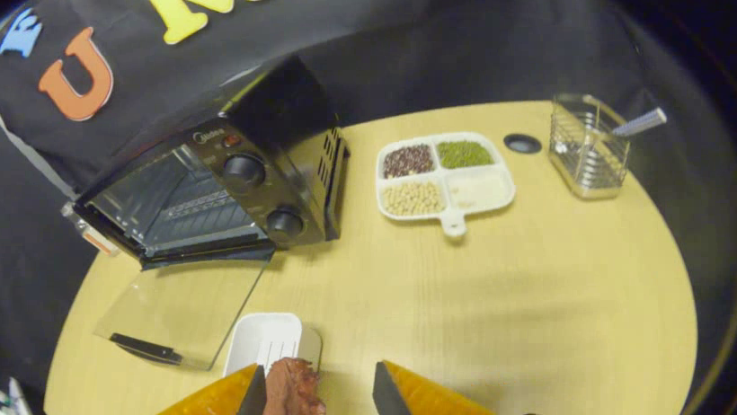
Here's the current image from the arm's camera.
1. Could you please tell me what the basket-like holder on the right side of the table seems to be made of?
It seems to be made of shiny, silver-coloured metal.
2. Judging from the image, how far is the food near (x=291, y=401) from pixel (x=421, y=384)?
89 millimeters
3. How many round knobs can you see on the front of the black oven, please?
Two knobs.
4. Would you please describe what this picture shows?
A gripper holds a reddish-brown item near a white container on a light wood-toned table, which also has a black toaster oven with its door open, a divided white tray of beans or grains, a small dark disc and a metal basket with a utensil in it, against a dark cloth with colourful letters.
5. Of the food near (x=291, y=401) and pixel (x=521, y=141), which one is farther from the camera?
Pixel (x=521, y=141)
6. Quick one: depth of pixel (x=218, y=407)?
73 millimeters
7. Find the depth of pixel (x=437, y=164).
364 millimeters
